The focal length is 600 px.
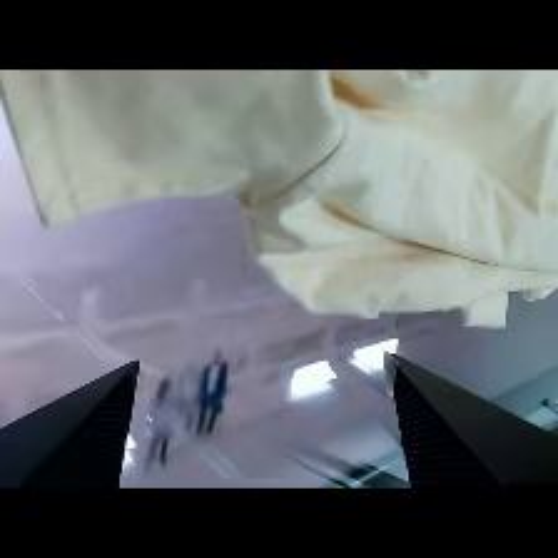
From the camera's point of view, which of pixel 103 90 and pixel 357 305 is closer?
pixel 103 90

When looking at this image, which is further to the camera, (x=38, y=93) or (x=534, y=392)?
(x=534, y=392)

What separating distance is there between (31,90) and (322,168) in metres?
0.108

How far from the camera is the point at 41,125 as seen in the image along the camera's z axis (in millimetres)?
200

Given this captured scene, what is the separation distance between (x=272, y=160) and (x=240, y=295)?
15.5cm

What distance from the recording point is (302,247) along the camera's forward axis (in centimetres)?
29.1

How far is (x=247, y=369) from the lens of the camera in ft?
1.355

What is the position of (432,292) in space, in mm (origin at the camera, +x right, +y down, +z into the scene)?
(118, 3, 410)

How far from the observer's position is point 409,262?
1.256ft

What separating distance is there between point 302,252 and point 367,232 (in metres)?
0.042

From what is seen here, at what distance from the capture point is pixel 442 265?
15.82 inches

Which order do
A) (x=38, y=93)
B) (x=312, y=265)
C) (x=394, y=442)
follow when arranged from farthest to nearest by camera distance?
(x=394, y=442) → (x=312, y=265) → (x=38, y=93)

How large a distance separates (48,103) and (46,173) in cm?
2.4

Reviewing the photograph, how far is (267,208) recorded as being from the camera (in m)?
0.262

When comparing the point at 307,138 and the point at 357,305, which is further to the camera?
the point at 357,305

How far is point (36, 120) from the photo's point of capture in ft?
0.651

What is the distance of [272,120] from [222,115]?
1.8cm

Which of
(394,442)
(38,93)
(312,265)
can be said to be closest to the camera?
(38,93)

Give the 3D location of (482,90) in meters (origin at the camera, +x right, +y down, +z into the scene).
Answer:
(0.128, -0.114, 0.345)

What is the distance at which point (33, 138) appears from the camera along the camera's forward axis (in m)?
0.200

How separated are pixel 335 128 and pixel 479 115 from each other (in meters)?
0.185

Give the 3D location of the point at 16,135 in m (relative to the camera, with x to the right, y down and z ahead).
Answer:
(-0.080, -0.050, 0.197)

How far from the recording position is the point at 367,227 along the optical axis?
0.316 meters
